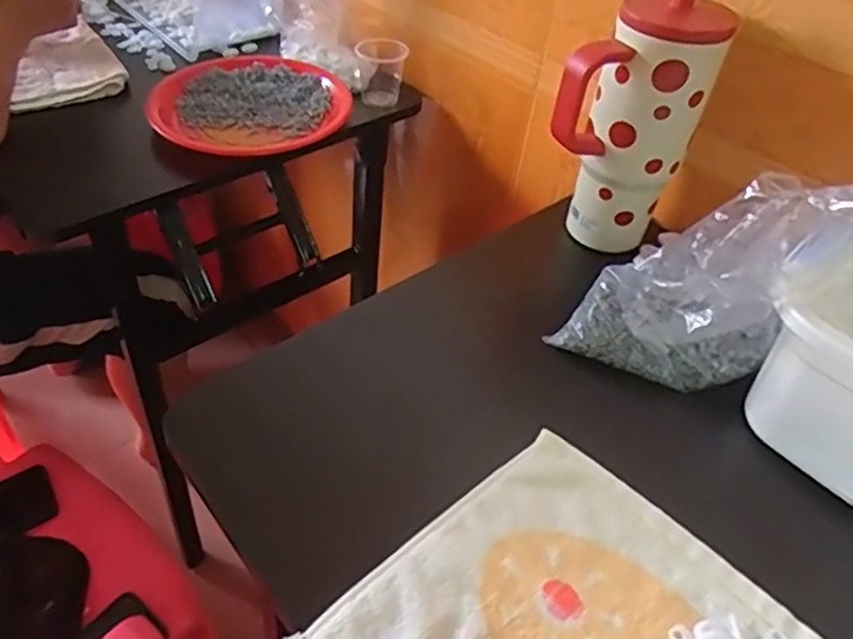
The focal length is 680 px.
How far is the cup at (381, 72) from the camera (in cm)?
85.0
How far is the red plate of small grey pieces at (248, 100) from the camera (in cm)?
81.2
